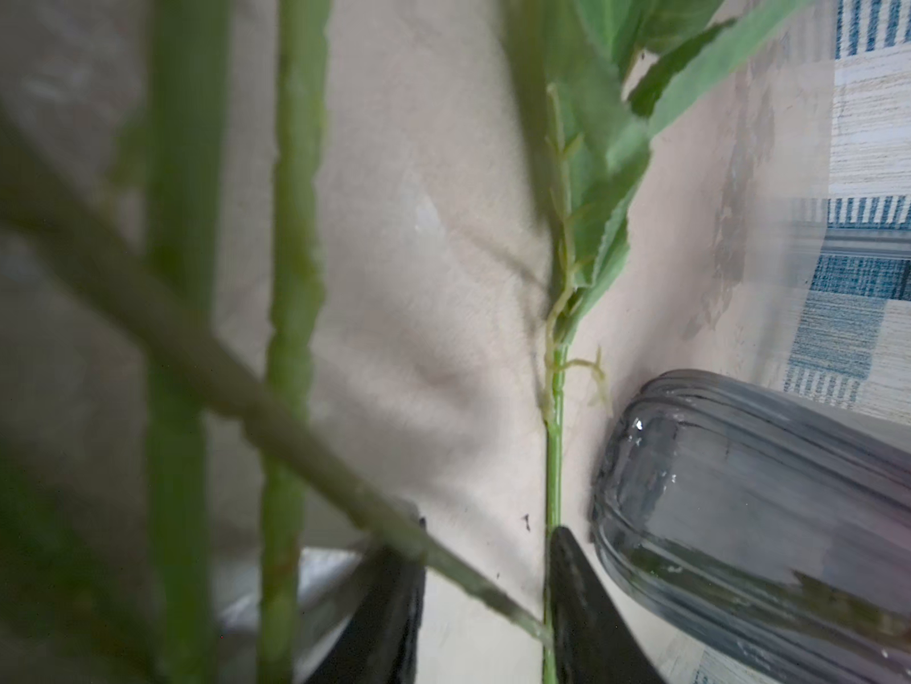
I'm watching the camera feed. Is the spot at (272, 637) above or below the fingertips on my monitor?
Below.
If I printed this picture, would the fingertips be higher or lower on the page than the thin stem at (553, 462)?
Lower.
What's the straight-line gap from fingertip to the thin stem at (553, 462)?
Approx. 1.8 in.
